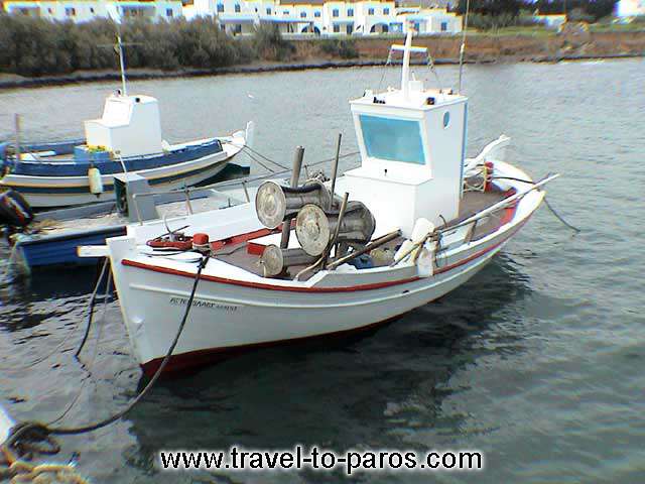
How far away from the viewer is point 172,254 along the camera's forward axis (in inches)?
332

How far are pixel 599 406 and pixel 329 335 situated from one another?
13.4 ft

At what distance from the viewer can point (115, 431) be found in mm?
7969

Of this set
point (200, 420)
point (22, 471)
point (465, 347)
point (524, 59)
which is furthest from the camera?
point (524, 59)

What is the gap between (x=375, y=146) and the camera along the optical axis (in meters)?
10.8

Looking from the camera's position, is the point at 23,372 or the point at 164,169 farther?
the point at 164,169

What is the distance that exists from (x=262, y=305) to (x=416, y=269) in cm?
265

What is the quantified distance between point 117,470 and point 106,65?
64574mm

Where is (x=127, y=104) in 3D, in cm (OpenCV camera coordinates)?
(-632, -446, 1894)

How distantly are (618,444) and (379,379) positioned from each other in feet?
10.9

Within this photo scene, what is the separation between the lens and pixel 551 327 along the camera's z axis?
34.5 feet

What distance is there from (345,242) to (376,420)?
2540mm

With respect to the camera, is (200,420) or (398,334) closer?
(200,420)

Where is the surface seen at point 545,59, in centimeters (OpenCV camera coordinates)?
(2818, -2296, 7375)

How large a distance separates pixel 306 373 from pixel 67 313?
5.60 m

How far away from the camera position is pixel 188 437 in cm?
776

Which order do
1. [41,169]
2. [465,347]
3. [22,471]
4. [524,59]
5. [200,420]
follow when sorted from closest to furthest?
[22,471]
[200,420]
[465,347]
[41,169]
[524,59]

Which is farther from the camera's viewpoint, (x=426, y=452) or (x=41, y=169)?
(x=41, y=169)

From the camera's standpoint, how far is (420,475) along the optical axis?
23.6ft

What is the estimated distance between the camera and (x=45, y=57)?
60.8m

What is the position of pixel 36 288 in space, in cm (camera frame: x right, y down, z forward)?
(-628, 103, 1284)

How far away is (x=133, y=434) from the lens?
7.88 meters

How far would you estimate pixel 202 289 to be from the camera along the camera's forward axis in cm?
789
